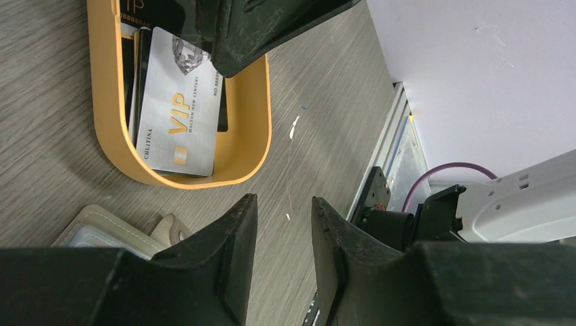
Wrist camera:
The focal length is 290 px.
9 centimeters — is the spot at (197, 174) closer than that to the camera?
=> no
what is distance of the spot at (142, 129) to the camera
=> 16.9 centimeters
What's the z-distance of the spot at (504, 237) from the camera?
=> 26.6 centimeters
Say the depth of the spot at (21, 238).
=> 13.6 centimeters
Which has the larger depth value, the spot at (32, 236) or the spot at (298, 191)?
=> the spot at (298, 191)
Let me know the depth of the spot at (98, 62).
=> 14.1 centimeters
